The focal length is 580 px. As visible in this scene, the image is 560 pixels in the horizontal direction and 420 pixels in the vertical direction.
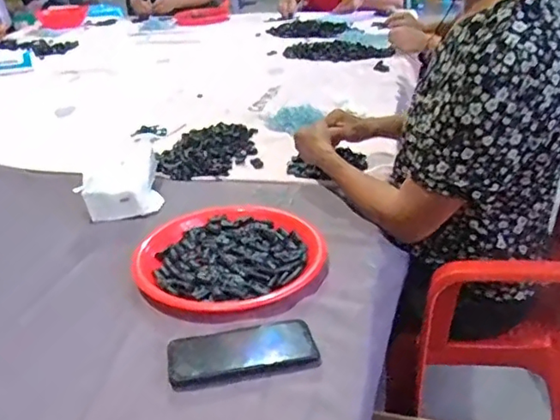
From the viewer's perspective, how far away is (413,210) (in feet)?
2.89

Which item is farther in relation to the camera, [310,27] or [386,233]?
[310,27]

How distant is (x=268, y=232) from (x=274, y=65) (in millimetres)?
1109

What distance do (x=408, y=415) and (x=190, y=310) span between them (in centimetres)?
47.2

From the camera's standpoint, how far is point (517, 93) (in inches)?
27.58

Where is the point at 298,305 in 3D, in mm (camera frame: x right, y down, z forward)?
(24, 124, 749)

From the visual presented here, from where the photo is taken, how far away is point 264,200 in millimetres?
1000

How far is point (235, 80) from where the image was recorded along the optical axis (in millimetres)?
1700

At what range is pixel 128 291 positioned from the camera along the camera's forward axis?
2.494ft

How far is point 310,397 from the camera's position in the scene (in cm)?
58.4

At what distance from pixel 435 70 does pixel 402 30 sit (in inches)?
50.80

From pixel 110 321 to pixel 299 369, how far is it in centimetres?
25.1

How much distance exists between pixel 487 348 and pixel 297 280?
40.0 cm

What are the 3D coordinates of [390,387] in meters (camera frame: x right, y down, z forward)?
(0.194, 0.312, 1.014)

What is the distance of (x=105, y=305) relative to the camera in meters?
0.74

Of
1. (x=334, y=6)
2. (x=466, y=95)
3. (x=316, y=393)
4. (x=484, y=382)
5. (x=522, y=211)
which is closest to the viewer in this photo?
(x=316, y=393)

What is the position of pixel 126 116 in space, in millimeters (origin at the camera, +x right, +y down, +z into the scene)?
(-400, -245, 1491)

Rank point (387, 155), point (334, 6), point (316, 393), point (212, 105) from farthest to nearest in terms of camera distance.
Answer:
point (334, 6)
point (212, 105)
point (387, 155)
point (316, 393)

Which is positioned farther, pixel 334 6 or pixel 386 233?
pixel 334 6

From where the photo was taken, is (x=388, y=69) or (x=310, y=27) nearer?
(x=388, y=69)

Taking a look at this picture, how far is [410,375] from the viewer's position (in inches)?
39.23

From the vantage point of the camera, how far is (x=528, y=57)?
0.69m

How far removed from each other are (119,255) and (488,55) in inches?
22.64
